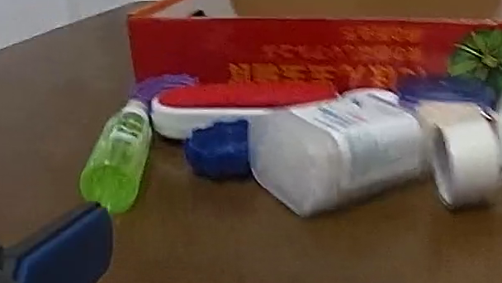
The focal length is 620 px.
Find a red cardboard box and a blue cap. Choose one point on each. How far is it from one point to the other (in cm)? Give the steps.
Red cardboard box: at (330, 46), depth: about 47.1 cm
Blue cap: at (219, 146), depth: about 36.2 cm
Gap across the image: about 9.3 cm
Depth gap = 47.1 - 36.2 = 10.9 cm
Total distance = sqrt(gap across the image^2 + depth gap^2) = sqrt(9.3^2 + 10.9^2) = 14.3 cm
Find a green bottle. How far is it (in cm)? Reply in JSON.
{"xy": [117, 160], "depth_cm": 32.9}
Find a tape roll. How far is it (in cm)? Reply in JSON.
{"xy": [466, 162], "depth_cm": 30.2}
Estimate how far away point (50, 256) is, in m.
0.099
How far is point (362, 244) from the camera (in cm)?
29.0
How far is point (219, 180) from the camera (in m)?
0.363
